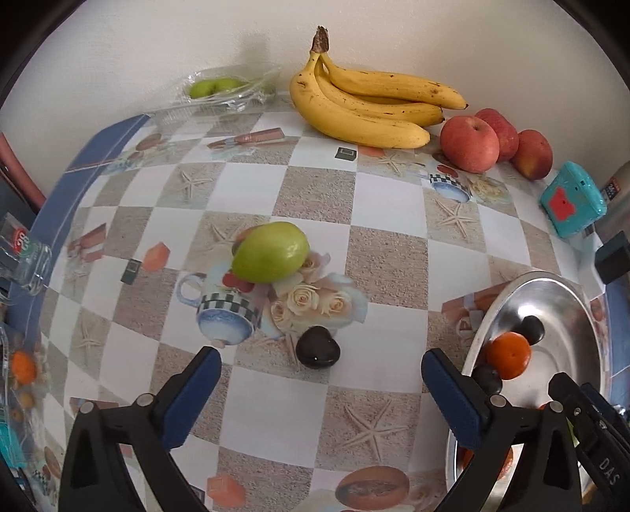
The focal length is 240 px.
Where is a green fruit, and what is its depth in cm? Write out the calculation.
Pixel: (274, 249)
Endpoints: (232, 271), (305, 235)
Size in the image = √((305 - 232)² + (271 - 235)²) = 81 px
Physical size ≈ 5.5 cm
Distance = focal length · physical size / size in the image = 240 · 5.5 / 81 = 16.3 cm
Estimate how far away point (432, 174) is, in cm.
22.2
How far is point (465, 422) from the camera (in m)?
0.064
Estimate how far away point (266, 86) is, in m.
0.230
